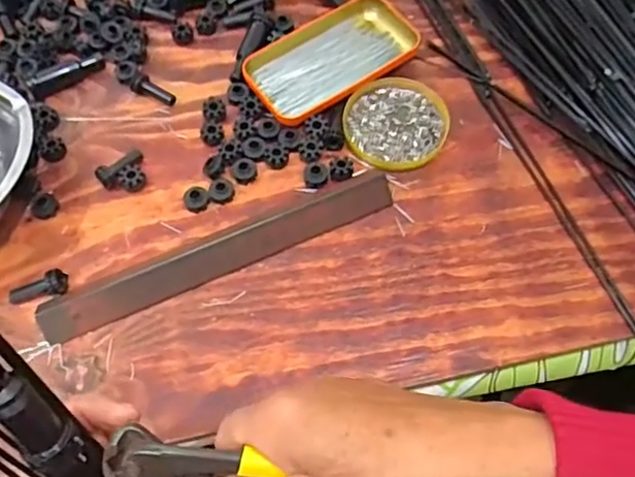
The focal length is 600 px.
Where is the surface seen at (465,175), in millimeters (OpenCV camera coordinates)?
(117, -50, 476)

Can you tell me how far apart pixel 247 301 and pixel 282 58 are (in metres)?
0.22

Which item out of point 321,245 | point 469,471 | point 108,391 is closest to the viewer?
point 469,471

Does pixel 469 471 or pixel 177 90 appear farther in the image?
pixel 177 90

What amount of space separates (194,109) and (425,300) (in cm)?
24.8

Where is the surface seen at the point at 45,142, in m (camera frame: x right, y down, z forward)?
(-0.218, -0.077, 0.483)

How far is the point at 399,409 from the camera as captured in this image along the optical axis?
23.0 centimetres

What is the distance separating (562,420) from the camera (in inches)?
8.36

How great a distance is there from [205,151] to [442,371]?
251 mm

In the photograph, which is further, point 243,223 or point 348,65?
point 348,65

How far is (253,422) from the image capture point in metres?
0.26

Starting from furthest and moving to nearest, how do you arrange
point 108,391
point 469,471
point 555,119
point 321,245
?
point 555,119, point 321,245, point 108,391, point 469,471

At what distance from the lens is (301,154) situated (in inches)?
18.87

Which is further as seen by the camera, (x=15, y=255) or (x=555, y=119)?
(x=555, y=119)

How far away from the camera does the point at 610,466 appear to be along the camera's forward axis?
205mm

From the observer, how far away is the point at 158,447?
265 mm

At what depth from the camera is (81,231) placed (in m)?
0.46

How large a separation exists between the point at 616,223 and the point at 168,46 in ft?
1.32

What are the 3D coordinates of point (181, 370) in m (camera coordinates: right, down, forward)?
(-0.092, 0.089, 0.409)

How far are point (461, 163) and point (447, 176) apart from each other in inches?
0.68

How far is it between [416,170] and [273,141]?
117mm

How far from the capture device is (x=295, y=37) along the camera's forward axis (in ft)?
1.73

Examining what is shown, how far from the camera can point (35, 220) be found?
1.509 feet
